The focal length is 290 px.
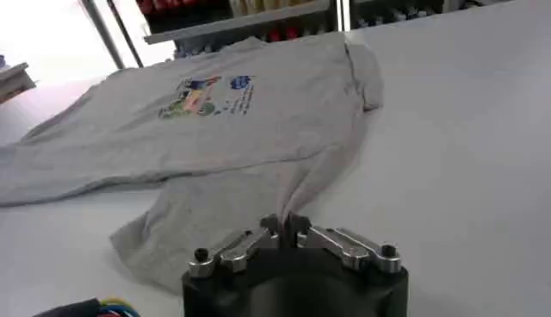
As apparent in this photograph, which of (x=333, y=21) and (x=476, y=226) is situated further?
(x=333, y=21)

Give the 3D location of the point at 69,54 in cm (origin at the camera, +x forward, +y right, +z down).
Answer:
(222.8, -165.6, -86.2)

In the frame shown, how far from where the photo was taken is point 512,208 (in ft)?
0.60

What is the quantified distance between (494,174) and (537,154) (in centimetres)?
4.0

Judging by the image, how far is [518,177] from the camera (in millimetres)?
199

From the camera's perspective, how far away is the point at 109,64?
7.361 ft

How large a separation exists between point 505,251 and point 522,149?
100 mm

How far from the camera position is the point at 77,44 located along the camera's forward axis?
2160mm

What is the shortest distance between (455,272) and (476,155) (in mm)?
109

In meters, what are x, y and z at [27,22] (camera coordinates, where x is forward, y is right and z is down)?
(2.085, -1.847, -1.038)

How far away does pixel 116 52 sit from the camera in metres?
2.10

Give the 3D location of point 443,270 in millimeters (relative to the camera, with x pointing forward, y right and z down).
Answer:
(162, 95, 61)

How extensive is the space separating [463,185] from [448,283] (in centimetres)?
7.9

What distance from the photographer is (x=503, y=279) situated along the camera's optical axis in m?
0.15

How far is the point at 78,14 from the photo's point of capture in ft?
6.58

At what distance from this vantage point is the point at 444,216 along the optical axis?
188 millimetres

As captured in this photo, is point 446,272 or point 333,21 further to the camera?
point 333,21

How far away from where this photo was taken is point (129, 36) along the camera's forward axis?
4.280 ft

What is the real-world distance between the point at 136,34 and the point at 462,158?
236.7 cm

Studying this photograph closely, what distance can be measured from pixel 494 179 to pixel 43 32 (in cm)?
289.4
